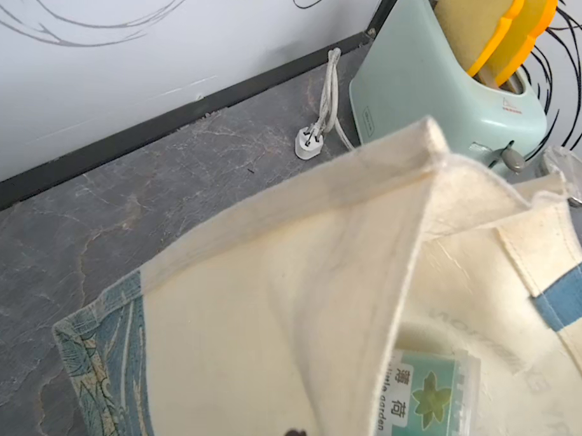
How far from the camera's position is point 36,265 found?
0.343m

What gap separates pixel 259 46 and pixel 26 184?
0.292 meters

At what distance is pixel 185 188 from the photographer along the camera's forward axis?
423 millimetres

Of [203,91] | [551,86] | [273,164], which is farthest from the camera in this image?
[551,86]

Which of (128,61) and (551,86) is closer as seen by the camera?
(128,61)

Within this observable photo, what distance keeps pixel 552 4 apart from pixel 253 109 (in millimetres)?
324

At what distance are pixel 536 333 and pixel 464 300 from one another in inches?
2.04

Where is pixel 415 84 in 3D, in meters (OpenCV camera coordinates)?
(0.131, -0.130, 0.433)

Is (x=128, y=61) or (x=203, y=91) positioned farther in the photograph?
(x=203, y=91)

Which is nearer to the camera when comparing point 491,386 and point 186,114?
point 491,386

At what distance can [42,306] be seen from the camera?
33.1 centimetres

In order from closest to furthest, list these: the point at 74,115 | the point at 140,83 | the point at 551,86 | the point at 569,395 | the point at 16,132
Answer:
the point at 569,395 → the point at 16,132 → the point at 74,115 → the point at 140,83 → the point at 551,86

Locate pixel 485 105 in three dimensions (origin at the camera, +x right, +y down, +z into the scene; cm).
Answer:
(18.1, -9.8, 37.9)

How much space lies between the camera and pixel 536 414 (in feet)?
0.930

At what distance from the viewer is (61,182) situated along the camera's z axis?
1.261 ft

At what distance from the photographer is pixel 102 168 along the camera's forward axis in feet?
1.323

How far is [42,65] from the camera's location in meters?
0.347

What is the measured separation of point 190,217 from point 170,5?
181mm

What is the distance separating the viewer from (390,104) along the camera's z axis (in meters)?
0.471

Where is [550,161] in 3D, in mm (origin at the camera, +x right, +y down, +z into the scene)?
(253, -51, 393)

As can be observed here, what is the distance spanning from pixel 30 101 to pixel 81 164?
65mm

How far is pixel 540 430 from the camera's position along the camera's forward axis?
0.931 ft
